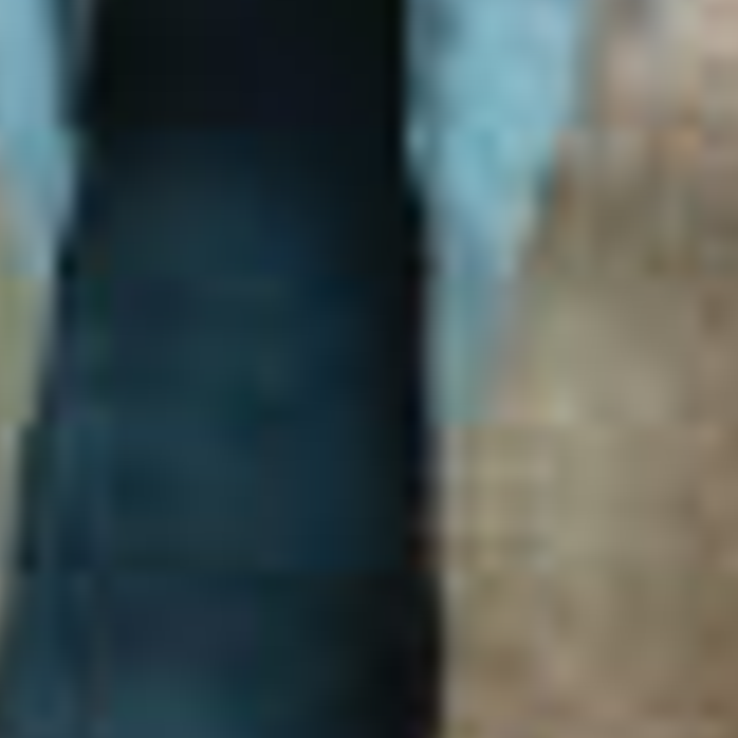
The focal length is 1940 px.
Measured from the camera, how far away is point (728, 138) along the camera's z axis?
0.314 metres

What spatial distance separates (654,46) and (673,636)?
4.09 inches

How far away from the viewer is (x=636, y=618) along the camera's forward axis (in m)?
0.281

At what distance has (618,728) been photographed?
274mm

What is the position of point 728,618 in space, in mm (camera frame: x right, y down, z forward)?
(51, 35, 278)

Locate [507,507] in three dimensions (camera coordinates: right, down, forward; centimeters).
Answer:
(2.1, 2.1, 29.6)

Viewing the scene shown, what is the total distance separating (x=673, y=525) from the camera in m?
0.286

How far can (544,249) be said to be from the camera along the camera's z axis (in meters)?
0.314

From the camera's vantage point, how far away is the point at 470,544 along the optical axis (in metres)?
0.295

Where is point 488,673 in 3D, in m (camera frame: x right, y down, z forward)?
(0.017, 0.044, 0.285)

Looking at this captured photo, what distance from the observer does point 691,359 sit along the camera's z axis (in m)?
0.298

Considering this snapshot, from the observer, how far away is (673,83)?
32.1 centimetres

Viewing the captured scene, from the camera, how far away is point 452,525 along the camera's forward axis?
0.298 metres
